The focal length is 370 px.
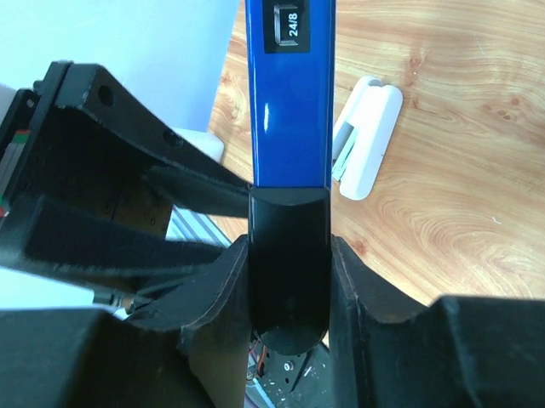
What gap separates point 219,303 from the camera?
0.085 m

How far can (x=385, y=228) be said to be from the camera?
1.086ft

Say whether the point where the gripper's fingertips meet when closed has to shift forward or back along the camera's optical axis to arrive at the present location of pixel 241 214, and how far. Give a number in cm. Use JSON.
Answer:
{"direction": "forward", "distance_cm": 4.9}

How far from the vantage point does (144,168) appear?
0.167m

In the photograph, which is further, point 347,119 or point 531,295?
point 347,119

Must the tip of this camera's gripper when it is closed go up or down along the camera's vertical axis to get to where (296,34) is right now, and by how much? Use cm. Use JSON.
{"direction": "up", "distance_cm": 6.6}

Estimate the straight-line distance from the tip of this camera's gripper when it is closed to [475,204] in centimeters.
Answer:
19.1

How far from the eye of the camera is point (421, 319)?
0.039 metres

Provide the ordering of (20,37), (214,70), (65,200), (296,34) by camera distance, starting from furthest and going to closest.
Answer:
1. (214,70)
2. (20,37)
3. (65,200)
4. (296,34)

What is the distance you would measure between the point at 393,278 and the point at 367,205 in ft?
0.236

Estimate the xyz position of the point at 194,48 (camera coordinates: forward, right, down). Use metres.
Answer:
(0.572, -0.121, -0.242)

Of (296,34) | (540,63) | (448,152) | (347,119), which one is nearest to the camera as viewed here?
(296,34)

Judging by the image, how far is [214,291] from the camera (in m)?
0.091

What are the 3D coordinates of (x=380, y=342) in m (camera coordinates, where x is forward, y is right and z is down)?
(0.055, 0.016, 0.021)

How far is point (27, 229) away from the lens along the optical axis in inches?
4.47

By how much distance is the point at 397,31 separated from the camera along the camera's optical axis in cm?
32.3

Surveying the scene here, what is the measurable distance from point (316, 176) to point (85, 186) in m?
0.093

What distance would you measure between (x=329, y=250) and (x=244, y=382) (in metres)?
0.052

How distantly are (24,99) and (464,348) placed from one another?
15.4cm

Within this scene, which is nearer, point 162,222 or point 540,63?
point 162,222

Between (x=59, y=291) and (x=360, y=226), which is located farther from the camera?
(x=59, y=291)

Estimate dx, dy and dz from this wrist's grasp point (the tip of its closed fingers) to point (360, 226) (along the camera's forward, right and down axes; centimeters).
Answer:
(20.4, 8.0, 0.5)

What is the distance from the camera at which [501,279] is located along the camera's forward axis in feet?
0.834

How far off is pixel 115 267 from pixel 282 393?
36.0cm

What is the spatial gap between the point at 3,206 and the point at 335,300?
108mm

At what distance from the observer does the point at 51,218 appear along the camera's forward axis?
0.119 metres

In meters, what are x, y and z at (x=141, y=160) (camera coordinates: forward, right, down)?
(0.160, -0.056, -0.019)
